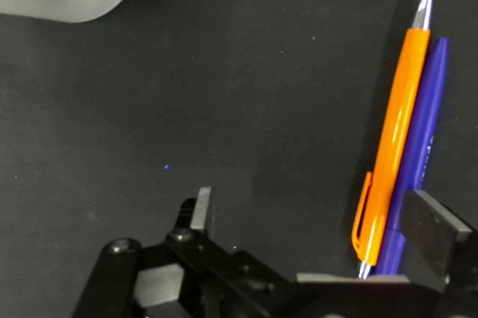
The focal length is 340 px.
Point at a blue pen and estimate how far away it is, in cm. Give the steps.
Pixel: (417, 124)
Edges: (402, 154), (427, 160)
Span in the image = √((427 − 402)² + (160 − 154)²) = 26 px
Physical span ≈ 1.1 cm
Distance = focal length × physical span / span in the image = 340 × 1.1 / 26 = 14.4 cm
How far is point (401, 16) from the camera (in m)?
0.148
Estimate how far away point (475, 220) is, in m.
0.168
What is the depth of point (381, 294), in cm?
8.5
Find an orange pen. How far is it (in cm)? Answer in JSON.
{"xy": [395, 143], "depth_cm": 15.4}
